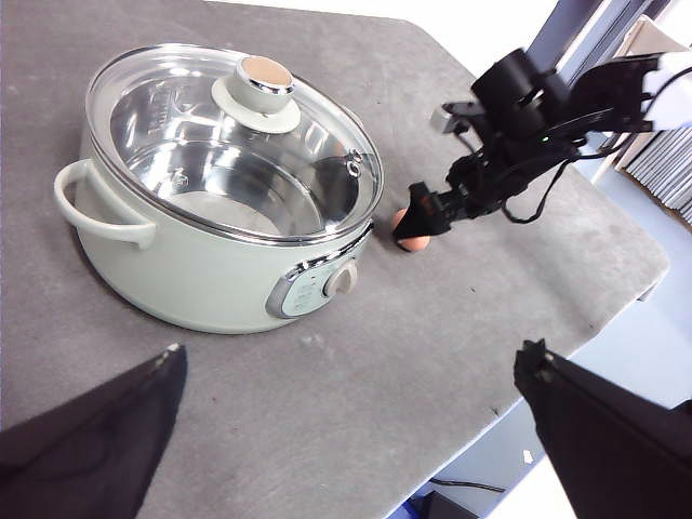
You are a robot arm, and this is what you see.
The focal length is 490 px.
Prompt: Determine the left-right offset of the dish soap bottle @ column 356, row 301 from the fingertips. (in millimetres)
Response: Not in view.

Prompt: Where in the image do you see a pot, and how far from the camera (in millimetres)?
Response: column 222, row 188, 521 mm

